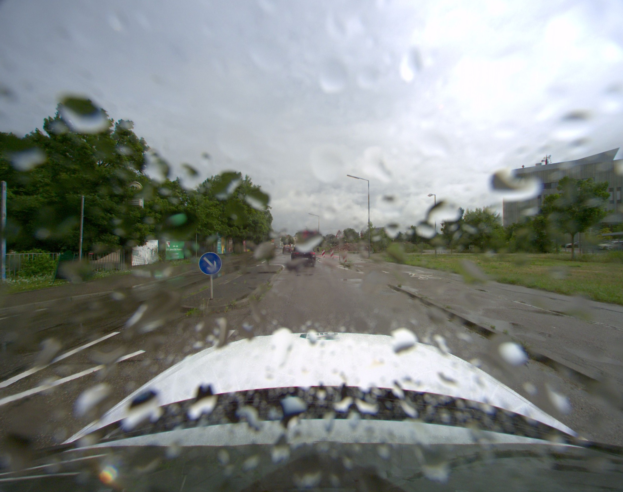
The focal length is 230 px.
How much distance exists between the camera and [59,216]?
1130 centimetres

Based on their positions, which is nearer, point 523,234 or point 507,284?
point 507,284

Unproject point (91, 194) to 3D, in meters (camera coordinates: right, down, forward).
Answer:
(-11.87, -2.61, 12.33)

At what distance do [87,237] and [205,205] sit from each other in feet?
36.6

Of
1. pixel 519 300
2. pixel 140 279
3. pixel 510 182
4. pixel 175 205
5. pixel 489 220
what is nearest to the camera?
pixel 519 300

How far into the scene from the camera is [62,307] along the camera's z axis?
6.47m

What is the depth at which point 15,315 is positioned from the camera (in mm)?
5749

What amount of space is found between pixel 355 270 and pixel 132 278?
1167 cm

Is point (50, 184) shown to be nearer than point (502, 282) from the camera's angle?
No

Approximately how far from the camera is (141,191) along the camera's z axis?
13688 mm

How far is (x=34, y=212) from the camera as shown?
10.4m

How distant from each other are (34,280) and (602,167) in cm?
10679

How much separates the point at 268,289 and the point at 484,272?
362 inches

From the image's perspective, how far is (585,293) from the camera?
5.94m

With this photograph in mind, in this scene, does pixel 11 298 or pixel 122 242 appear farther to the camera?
pixel 122 242

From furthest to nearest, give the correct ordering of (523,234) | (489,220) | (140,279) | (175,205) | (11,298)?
(489,220) → (523,234) → (175,205) → (140,279) → (11,298)

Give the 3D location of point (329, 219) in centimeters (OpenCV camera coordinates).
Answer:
(114, -206, 1944)

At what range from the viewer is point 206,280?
20.5ft

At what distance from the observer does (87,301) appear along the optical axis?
23.4 ft

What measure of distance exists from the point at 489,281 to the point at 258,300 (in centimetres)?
786

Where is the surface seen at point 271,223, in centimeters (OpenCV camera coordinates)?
(-1290, -616, 6724)

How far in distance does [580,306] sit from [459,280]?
366 centimetres

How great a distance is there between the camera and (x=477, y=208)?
46.5m
